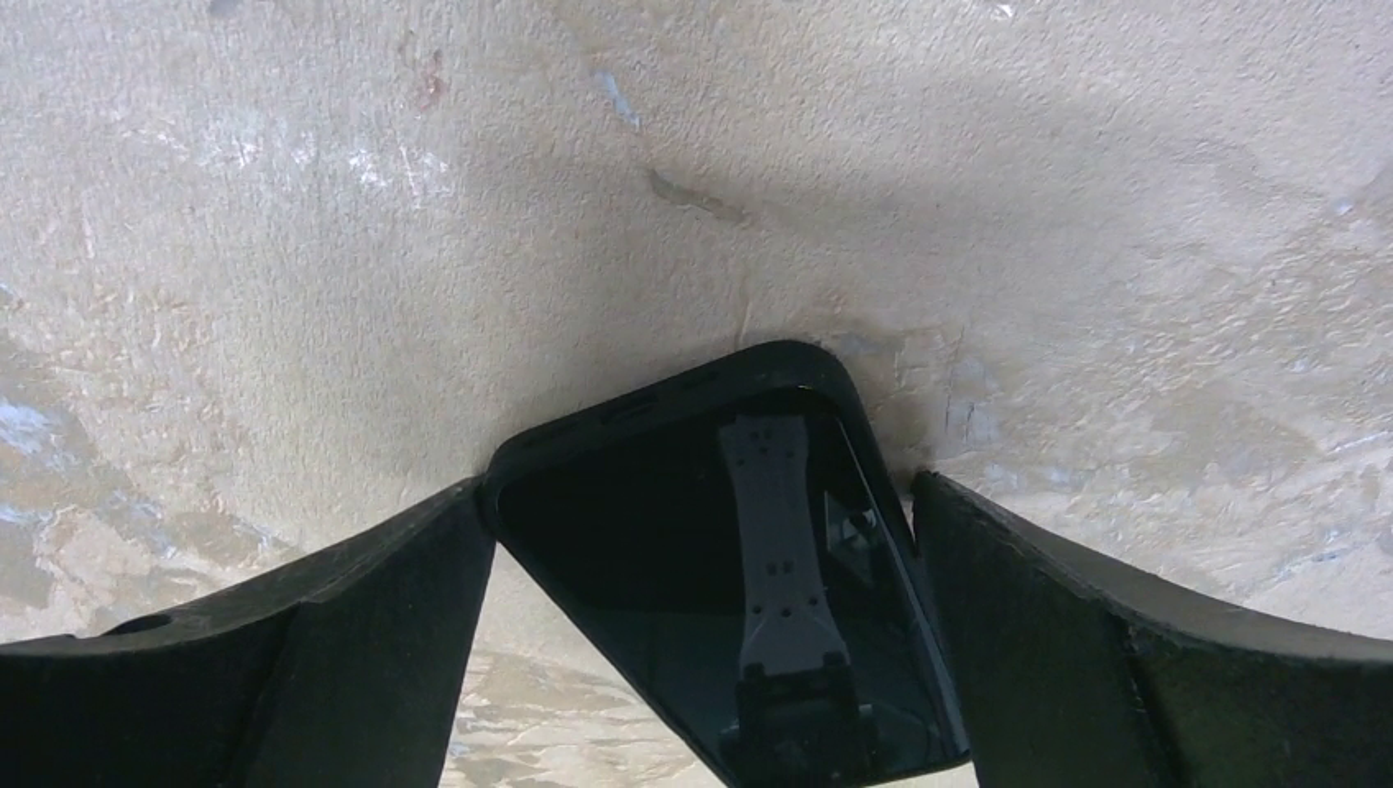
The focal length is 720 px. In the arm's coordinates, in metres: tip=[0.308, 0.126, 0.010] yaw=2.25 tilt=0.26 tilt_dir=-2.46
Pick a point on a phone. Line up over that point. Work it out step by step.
Phone: at (694, 509)
Where the gripper would land: (700, 529)
Gap right in the picture: about -0.001 m
Gap up in the picture: about 0.008 m
Picture right, in the arm's axes = (cos(yaw), sin(yaw)) = (cos(2.25), sin(2.25)) = (-0.628, 0.778)
Picture up, in the arm's axes = (-sin(yaw), cos(yaw)) = (-0.778, -0.628)
Move = gap right * picture right + gap up * picture up = -0.001 * (-0.628, 0.778) + 0.008 * (-0.778, -0.628) = (-0.006, -0.006) m
Target = tip + move = (0.308, 0.126) + (-0.006, -0.006) = (0.302, 0.120) m
Distance to move = sqrt((-0.006)^2 + (-0.006)^2) = 0.008 m
Lined up already (within 0.02 m)? 0.008 < 0.02, so yes
